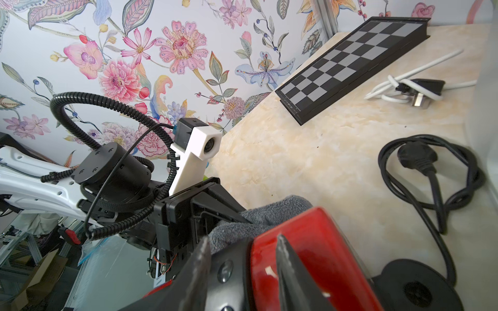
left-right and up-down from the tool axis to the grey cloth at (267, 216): 2.3 centimetres right, 4.5 centimetres down
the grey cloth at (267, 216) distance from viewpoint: 17.2 centimetres
